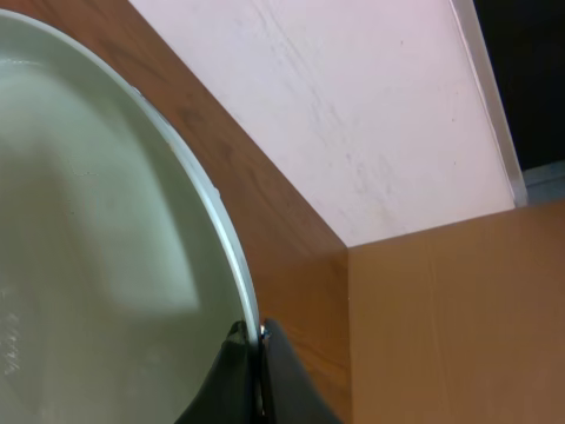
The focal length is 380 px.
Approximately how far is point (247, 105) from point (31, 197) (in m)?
0.550

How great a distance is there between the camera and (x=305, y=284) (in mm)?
719

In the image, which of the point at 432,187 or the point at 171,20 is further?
the point at 432,187

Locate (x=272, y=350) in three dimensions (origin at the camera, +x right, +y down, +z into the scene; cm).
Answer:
(-0.2, 2.7, 7.6)

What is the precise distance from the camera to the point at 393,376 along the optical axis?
0.718 m

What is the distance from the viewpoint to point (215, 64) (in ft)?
1.904

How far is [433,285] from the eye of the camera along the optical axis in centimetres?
78.0

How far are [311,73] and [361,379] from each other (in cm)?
56.3

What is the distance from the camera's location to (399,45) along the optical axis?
1.792 ft

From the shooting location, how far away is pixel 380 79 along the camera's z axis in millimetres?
591

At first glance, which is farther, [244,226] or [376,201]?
[376,201]

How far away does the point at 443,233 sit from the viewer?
83.4cm

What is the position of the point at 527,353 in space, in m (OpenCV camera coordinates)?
(0.384, 0.223, 0.636)

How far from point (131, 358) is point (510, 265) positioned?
0.762 metres

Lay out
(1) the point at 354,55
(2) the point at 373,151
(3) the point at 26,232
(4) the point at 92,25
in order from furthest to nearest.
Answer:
(2) the point at 373,151
(1) the point at 354,55
(4) the point at 92,25
(3) the point at 26,232

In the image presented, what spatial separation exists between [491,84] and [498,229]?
31.0 cm

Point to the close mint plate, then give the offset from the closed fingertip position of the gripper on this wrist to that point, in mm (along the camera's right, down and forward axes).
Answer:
(27, 236), offset (-79, -26, 29)

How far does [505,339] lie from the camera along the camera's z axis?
0.664 m
